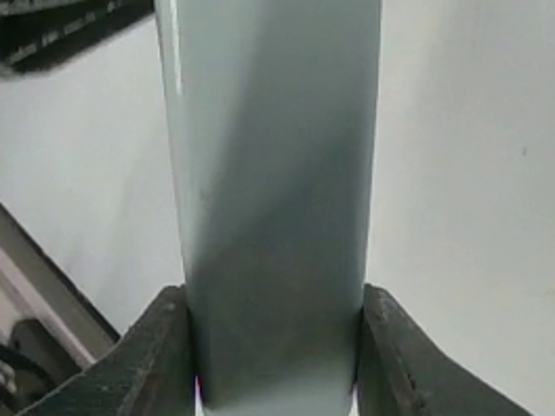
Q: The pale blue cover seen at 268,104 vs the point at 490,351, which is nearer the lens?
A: The pale blue cover seen at 268,104
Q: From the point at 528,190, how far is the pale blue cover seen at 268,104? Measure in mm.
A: 171 millimeters
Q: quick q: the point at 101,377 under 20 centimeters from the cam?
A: Yes
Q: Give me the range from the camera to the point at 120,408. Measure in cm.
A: 9.0 centimeters
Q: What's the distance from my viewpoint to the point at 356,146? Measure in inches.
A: 4.6 inches
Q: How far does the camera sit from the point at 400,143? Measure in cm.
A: 29.7 centimeters
